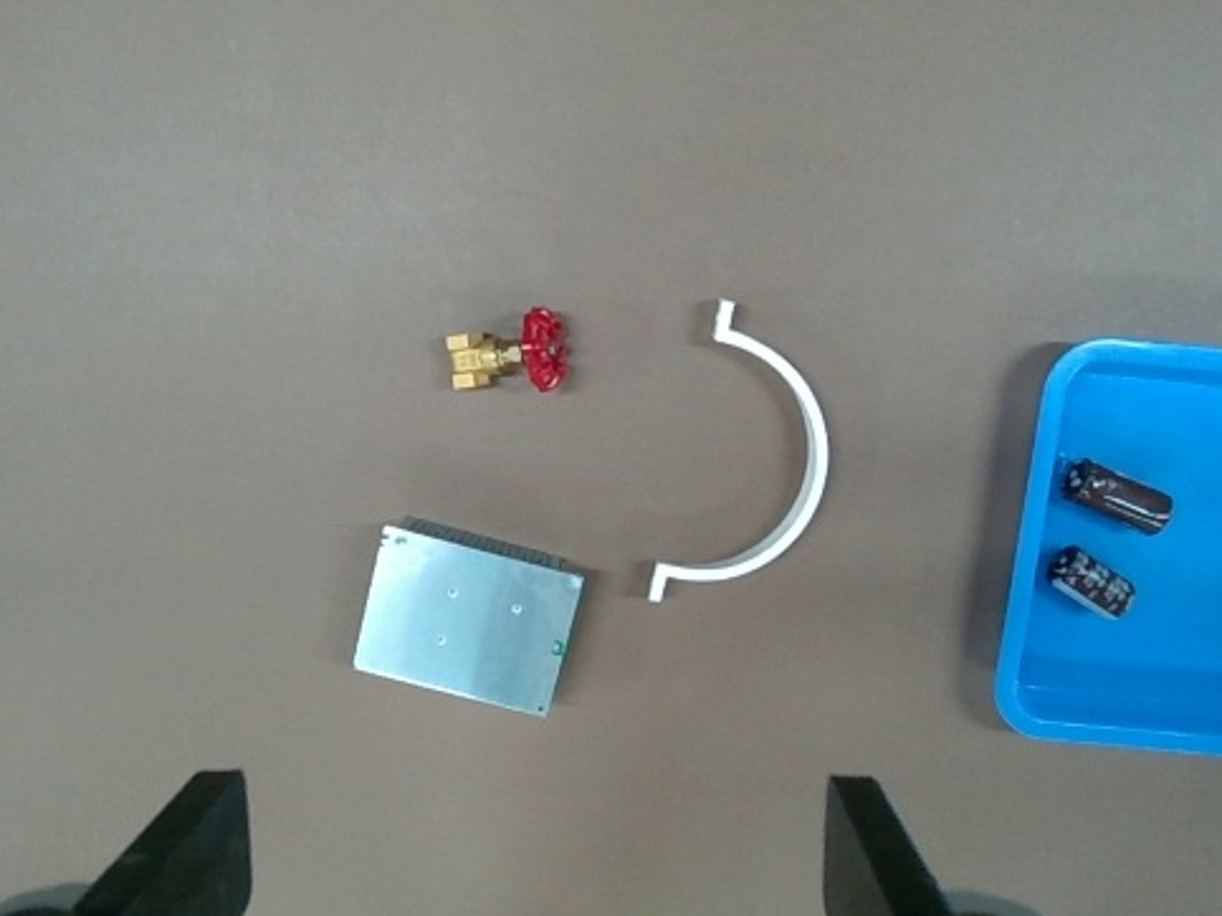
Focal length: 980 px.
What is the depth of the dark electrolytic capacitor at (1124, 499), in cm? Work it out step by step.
Real size ≈ 6.6 cm
Endpoints: (1065, 473), (1167, 518)
Size in the image = √((1167 - 1065)² + (518 - 473)²) = 111 px
Distance from the camera = focal length × real size / size in the image = 980 × 6.6 / 111 = 58.3 cm
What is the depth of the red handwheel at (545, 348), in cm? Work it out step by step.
Real size ≈ 4.9 cm
Endpoints: (545, 309), (545, 390)
Size in the image = 390 - 309 = 81 px
Distance from the camera = focal length × real size / size in the image = 980 × 4.9 / 81 = 59.3 cm
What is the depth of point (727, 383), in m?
0.64
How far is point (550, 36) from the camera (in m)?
0.61
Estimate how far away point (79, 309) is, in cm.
63.5
